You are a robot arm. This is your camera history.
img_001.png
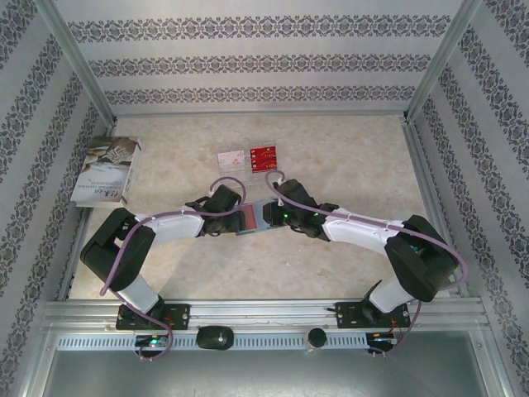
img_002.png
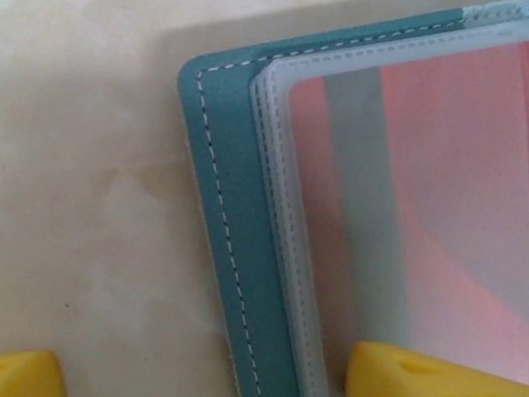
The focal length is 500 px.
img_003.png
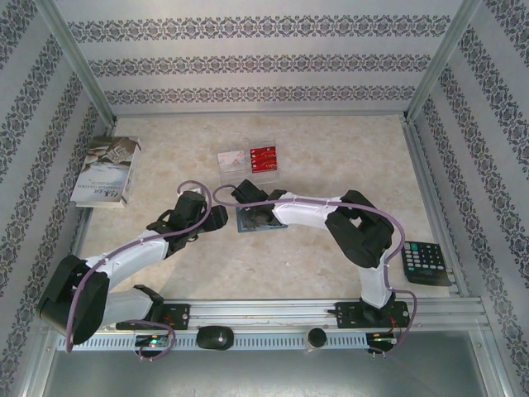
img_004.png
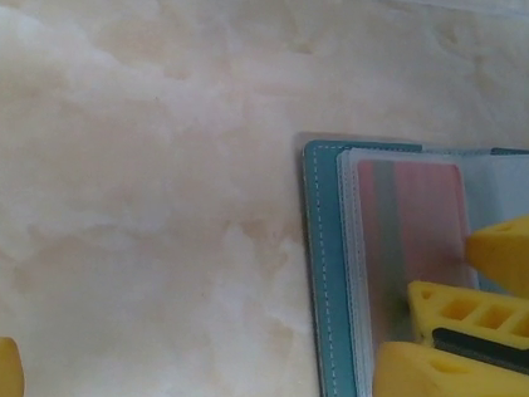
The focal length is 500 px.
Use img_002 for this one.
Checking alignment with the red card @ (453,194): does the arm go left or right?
right

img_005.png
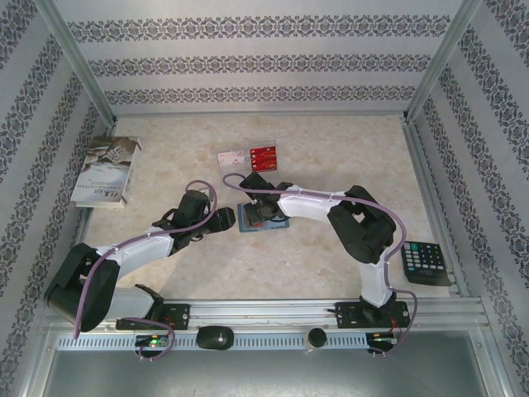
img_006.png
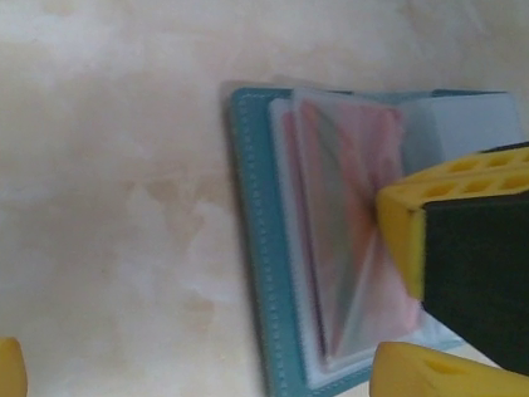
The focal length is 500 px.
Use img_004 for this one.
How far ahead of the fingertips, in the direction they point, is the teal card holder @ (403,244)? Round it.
9 centimetres

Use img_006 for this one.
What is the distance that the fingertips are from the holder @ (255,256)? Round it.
6 centimetres

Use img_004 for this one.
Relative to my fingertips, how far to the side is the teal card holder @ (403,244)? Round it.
right: 8 centimetres

